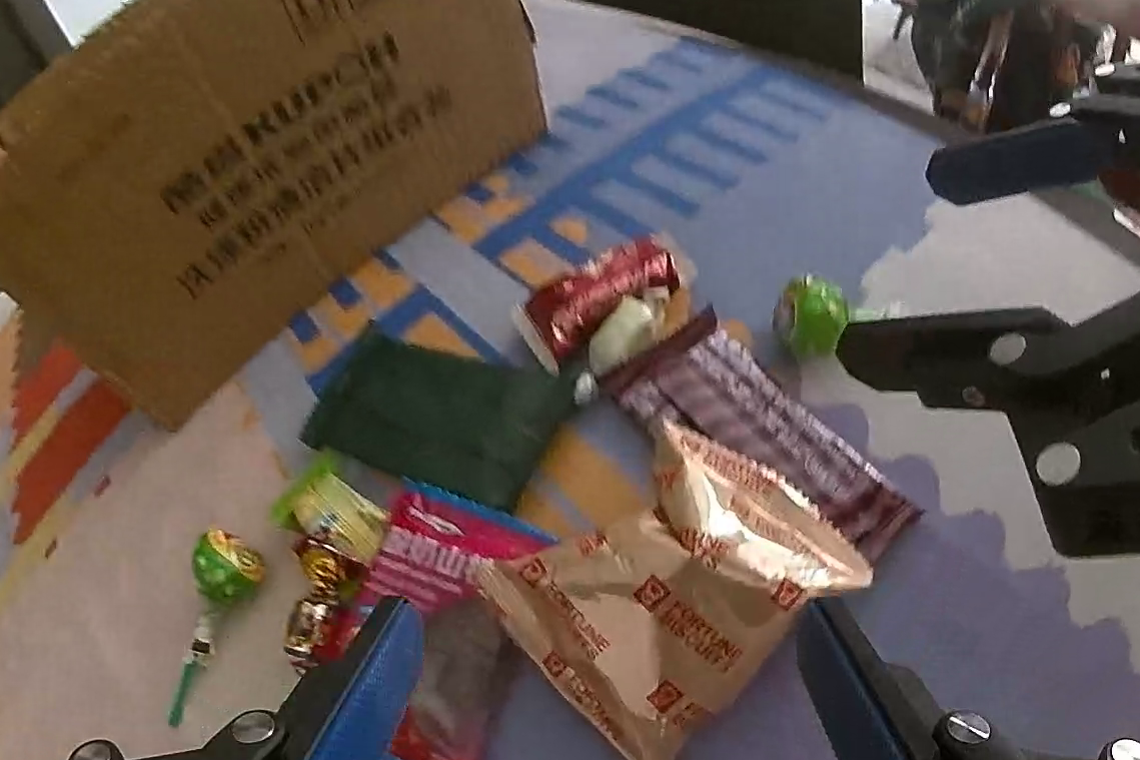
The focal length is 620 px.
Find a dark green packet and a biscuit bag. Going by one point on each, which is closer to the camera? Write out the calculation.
Dark green packet: at (463, 426), depth ~ 19.1 cm
Biscuit bag: at (658, 615), depth ~ 13.0 cm
Compare the depths: 13.0 < 19.1
Closer to the camera: biscuit bag
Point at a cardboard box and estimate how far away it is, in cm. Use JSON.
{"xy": [335, 68], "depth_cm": 17.6}
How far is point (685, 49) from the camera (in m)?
0.304
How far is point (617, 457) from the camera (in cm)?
18.8
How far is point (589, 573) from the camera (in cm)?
13.7
